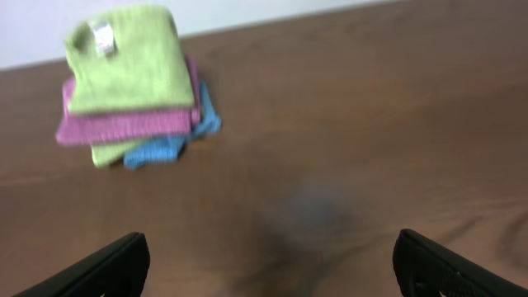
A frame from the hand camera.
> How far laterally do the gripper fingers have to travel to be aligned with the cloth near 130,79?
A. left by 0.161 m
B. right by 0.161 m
A. left by 0.161 m
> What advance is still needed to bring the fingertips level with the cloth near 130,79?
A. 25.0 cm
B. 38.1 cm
A. 25.0 cm
